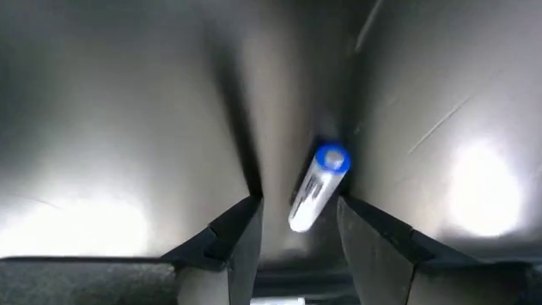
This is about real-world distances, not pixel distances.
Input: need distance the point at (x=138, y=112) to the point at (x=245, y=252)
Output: Around 4.6 centimetres, point to point.
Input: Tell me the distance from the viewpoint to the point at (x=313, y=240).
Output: Estimated at 13.8 centimetres.
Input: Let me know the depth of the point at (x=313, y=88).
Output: Estimated at 6.8 centimetres.
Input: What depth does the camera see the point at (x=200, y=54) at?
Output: About 6.1 centimetres from the camera.
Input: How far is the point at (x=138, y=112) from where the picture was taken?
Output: Maybe 7.3 centimetres.
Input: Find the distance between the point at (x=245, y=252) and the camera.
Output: Maybe 7.4 centimetres.
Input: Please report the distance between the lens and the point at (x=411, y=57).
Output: It's 6.2 centimetres away.
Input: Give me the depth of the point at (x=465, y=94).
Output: Somewhere near 6.9 centimetres.
